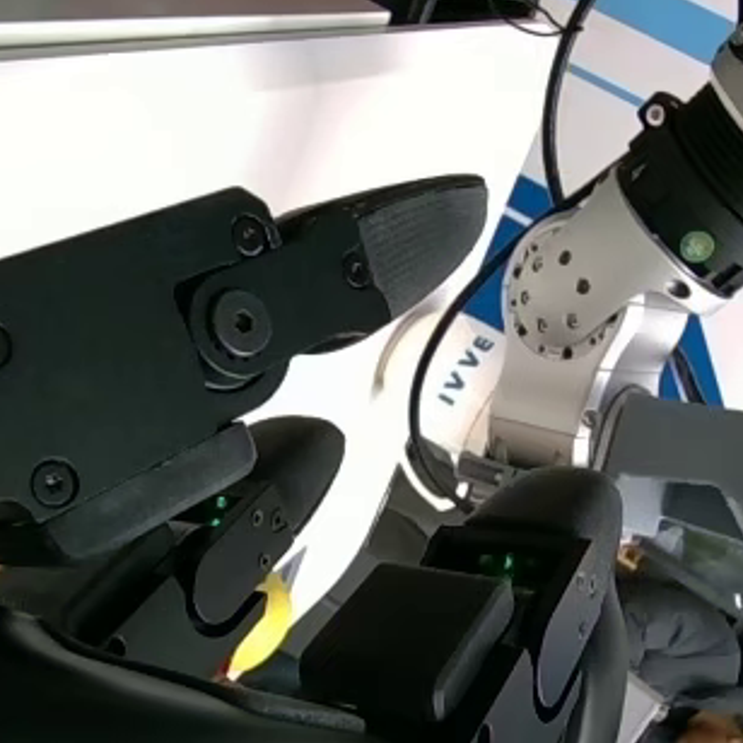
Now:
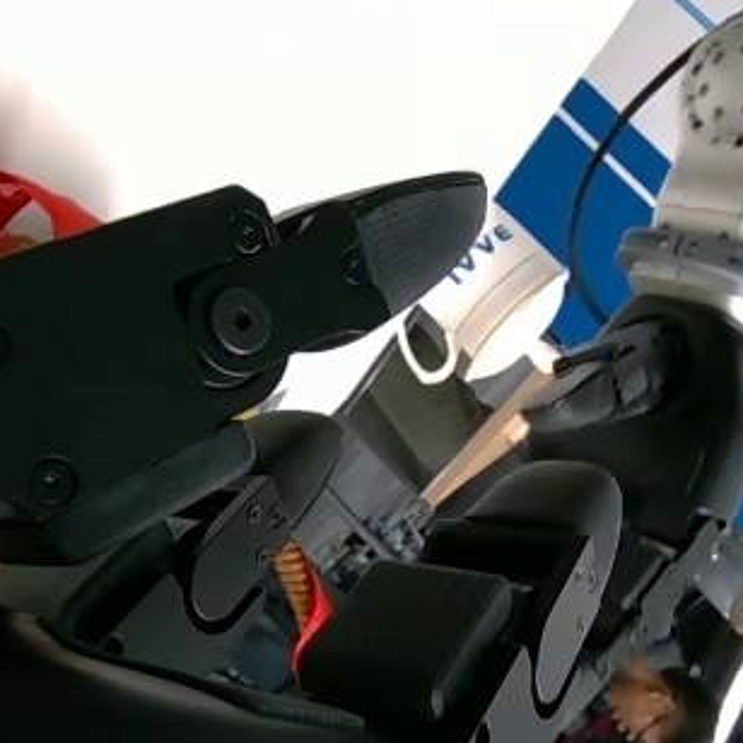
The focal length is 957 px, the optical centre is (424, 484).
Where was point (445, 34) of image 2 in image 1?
[380, 172]
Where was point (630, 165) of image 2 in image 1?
hidden
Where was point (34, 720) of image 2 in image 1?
on the gripper
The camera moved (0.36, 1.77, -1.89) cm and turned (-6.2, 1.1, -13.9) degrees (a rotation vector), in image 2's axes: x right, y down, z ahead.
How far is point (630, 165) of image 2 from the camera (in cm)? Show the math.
Match in image 1: hidden, so can't triangulate
Depth ≈ 114.9 cm
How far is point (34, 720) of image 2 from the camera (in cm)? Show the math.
Match in image 1: it moves with the camera, so can't triangulate
Depth ≈ 5.8 cm
